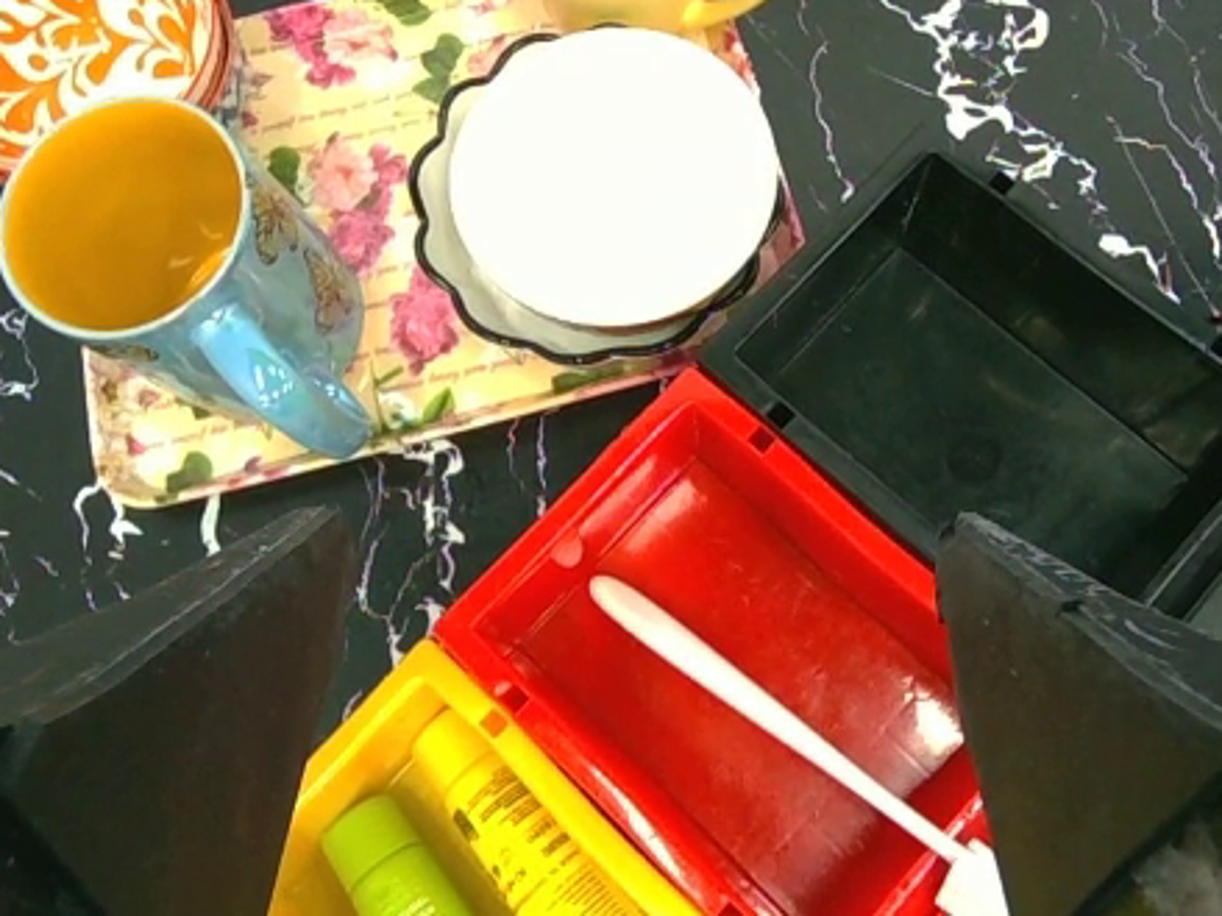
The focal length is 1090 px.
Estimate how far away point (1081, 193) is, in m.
0.449
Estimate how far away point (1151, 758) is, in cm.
8.7
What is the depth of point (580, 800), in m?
0.323
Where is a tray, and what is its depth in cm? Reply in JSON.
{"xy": [953, 360], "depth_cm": 42.9}
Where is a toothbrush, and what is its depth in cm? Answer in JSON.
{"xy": [970, 895], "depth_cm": 33.0}
